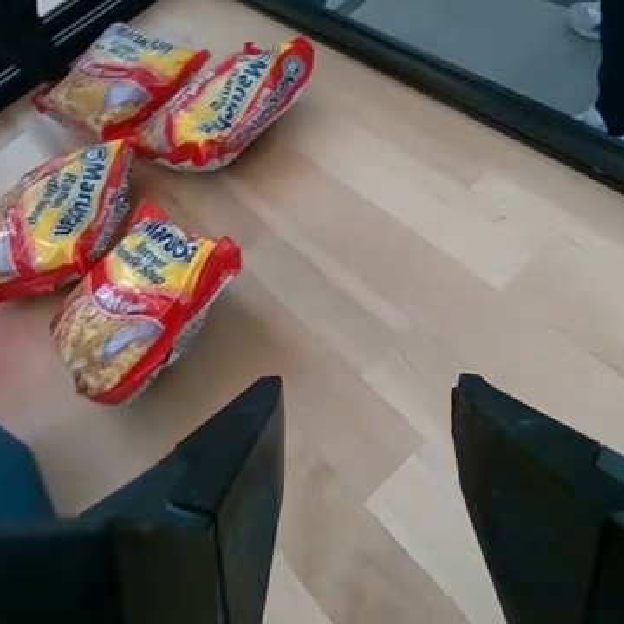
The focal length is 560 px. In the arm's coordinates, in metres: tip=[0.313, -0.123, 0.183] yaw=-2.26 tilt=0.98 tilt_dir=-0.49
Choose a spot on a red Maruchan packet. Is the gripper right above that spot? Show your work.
Red Maruchan packet: pixel (219, 113)
Spot straight below the gripper: (462, 571)
Offset right in the image ≈ -0.125 m
Offset up in the image ≈ 0.295 m
Image right, in the arm's axes = (cos(yaw), sin(yaw)) = (cos(-2.26), sin(-2.26)) = (-0.636, -0.772)
Image up, in the arm's axes = (-sin(yaw), cos(yaw)) = (0.772, -0.636)
Move = offset right * image right + offset up * image up = -0.125 * (-0.636, -0.772) + 0.295 * (0.772, -0.636) = (0.307, -0.091) m
New position = tip + move = (0.313, -0.123) + (0.307, -0.091) = (0.620, -0.214) m
Length of the move = sqrt(0.307^2 + (-0.091)^2) = 0.320 m
Lined up (within 0.02 m)? 0.320 >= 0.02, so no
